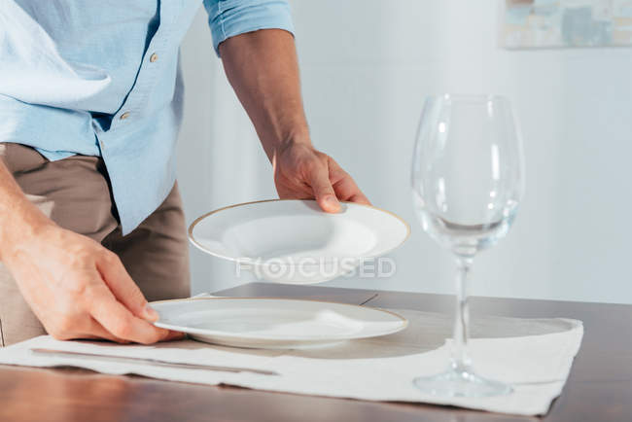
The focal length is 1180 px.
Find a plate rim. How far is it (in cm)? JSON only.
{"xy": [279, 339], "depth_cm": 104.5}
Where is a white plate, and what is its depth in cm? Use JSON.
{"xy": [274, 321], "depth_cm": 116.9}
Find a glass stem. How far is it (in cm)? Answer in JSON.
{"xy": [461, 317], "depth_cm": 96.3}
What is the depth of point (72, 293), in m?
1.067
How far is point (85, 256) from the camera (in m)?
1.085
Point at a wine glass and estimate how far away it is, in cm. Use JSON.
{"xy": [465, 205], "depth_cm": 93.5}
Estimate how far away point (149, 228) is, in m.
1.718
